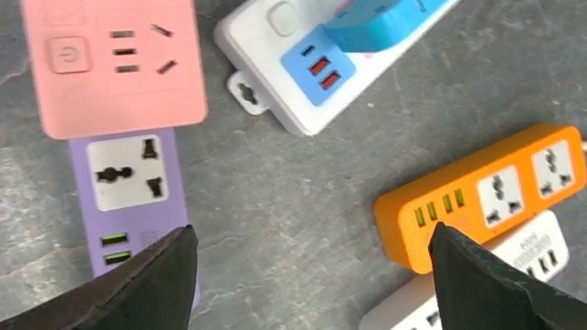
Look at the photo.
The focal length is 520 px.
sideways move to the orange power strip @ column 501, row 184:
Right: 12 cm.
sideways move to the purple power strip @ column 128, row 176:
Left: 9 cm.
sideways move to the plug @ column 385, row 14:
Right: 3 cm.
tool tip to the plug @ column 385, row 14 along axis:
12 cm.
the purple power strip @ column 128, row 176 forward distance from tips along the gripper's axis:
8 cm.
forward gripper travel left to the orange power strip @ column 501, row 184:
13 cm.
